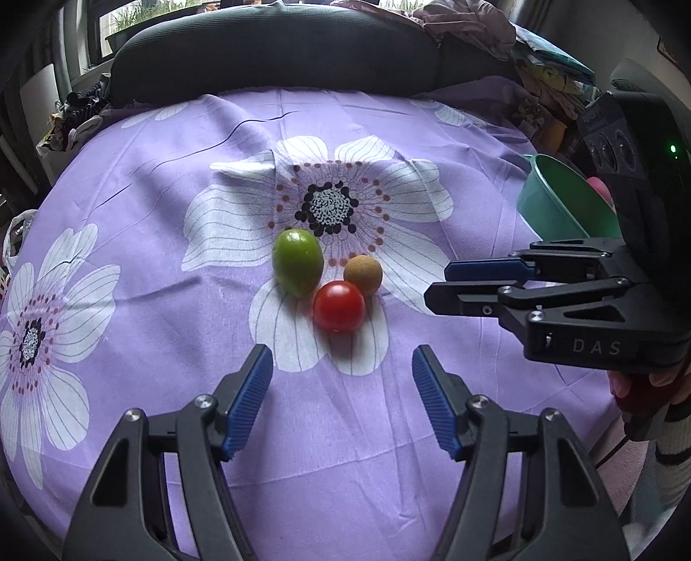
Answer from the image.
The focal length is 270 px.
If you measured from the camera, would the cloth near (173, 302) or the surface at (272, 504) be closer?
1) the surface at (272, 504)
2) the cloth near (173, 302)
1
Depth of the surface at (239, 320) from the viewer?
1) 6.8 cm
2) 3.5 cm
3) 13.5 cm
3
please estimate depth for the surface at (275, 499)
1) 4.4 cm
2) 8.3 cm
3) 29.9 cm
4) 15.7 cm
2
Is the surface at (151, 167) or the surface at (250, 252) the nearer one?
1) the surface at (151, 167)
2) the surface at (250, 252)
2
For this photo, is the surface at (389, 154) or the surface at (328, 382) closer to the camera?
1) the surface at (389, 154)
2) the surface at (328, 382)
2
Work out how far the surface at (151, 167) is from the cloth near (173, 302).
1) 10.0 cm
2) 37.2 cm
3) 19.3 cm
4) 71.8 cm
3
